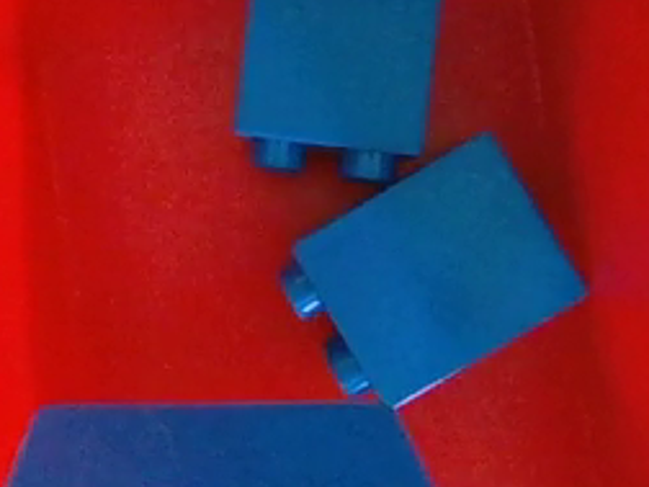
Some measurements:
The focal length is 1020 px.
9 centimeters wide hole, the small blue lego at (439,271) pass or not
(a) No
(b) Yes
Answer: b
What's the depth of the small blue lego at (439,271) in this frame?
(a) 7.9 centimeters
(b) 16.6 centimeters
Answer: b
